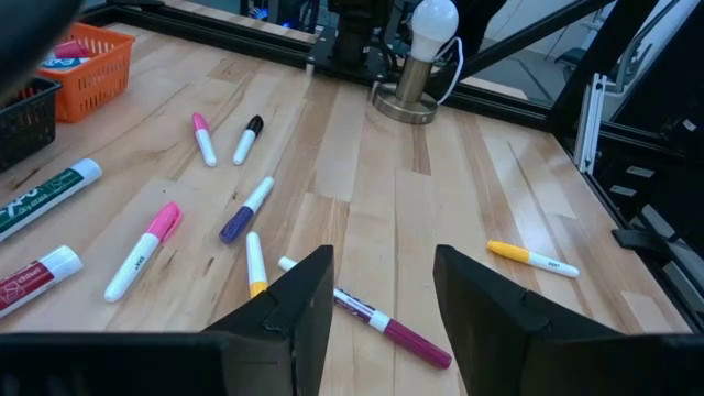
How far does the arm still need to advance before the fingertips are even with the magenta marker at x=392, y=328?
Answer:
9.8 centimetres more.
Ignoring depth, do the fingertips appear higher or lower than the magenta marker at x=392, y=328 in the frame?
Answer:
The fingertips are higher in the frame.
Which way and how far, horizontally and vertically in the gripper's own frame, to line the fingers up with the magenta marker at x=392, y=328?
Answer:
The gripper should go 1.5 centimetres to the right and 10.5 centimetres down.
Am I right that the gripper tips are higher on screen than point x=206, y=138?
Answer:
No.
